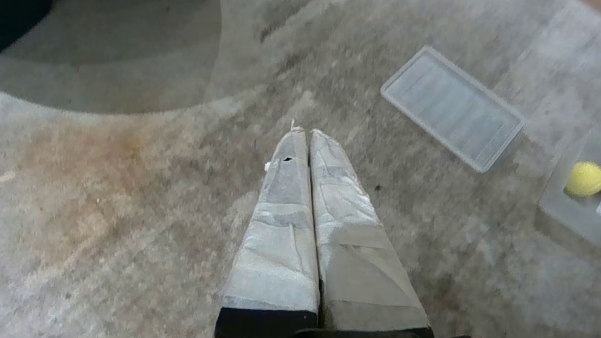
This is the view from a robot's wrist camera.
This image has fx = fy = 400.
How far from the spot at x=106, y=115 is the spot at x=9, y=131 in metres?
0.181
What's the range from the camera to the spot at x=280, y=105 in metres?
0.803
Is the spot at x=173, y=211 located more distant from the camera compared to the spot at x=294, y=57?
Nope.
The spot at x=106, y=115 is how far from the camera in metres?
0.740
